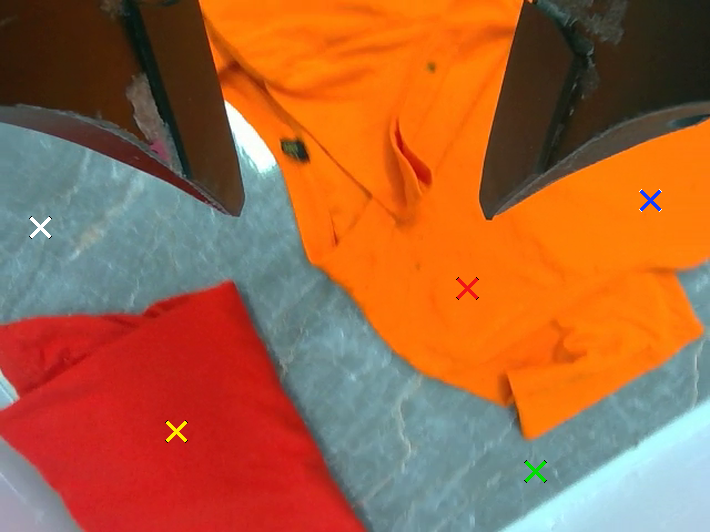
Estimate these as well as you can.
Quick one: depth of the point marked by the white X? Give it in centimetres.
Roughly 30.0 cm from the viewpoint.
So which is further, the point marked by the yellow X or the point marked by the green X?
The point marked by the green X, by depth.
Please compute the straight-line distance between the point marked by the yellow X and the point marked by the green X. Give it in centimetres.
Best guess: 27.8 cm.
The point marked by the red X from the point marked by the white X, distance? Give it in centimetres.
Estimated: 30.6 cm.
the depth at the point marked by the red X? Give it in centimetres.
32.0 cm or so.
